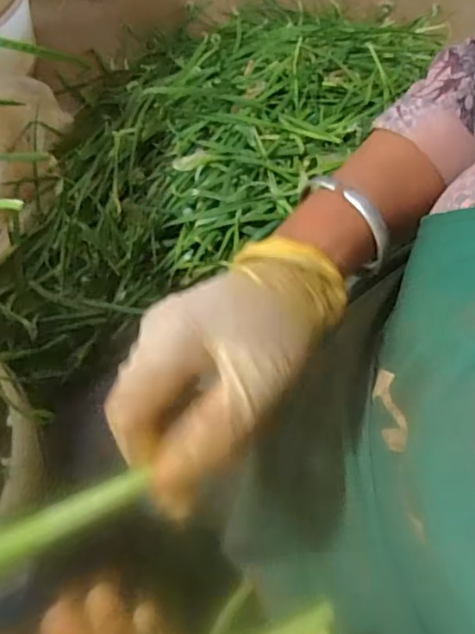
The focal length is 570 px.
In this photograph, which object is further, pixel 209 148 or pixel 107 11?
pixel 107 11

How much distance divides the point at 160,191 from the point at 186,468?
21.49 inches

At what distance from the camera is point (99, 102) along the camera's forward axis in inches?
39.83

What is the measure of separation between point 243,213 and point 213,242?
5.5 centimetres

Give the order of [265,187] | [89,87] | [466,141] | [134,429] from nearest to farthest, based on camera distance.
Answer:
[134,429] < [466,141] < [265,187] < [89,87]

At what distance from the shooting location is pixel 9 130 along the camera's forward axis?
973 millimetres

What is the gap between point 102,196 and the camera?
0.86 meters

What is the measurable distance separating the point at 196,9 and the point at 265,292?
1096 millimetres

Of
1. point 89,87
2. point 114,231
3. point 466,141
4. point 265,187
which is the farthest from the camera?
point 89,87

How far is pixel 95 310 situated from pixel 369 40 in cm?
55.8

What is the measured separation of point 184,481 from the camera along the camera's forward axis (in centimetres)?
25.5

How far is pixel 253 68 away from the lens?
793 mm

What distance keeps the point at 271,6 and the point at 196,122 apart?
0.55 m

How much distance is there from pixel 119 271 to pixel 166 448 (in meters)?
0.55

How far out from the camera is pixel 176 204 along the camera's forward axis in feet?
2.34

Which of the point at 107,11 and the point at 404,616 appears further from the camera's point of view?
the point at 107,11

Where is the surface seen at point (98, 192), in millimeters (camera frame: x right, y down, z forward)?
(-216, -197, 868)

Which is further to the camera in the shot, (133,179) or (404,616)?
(133,179)

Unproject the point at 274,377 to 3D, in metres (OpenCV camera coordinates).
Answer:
(0.017, 0.024, 0.266)

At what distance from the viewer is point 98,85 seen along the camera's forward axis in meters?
1.09

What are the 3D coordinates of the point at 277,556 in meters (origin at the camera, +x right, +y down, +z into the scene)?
(0.026, 0.147, 0.404)

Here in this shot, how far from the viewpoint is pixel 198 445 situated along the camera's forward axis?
9.91 inches

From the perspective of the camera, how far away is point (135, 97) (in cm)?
95.5
